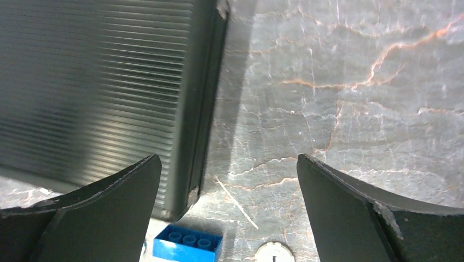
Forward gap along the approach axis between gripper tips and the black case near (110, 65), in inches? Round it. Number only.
3
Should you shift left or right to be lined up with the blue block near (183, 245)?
left
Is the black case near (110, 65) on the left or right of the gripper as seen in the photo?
left
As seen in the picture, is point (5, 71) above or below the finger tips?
above
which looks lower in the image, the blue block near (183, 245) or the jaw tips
the blue block near (183, 245)
